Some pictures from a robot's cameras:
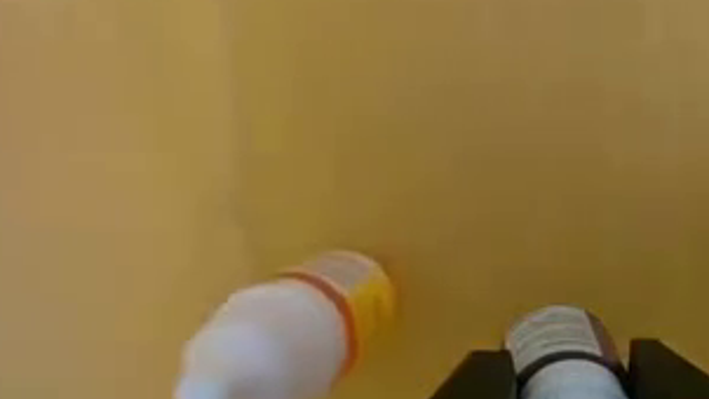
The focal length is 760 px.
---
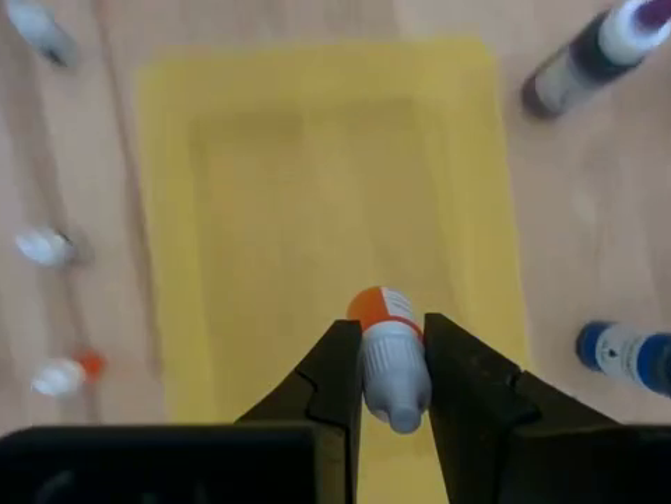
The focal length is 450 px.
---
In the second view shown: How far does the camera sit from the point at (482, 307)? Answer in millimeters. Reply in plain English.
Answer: Roughly 287 mm from the viewpoint.
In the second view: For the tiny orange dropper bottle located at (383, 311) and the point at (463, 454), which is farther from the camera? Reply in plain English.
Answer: The tiny orange dropper bottle located at (383, 311) is further away.
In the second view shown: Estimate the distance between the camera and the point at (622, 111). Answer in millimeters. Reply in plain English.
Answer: Its depth is about 294 mm.
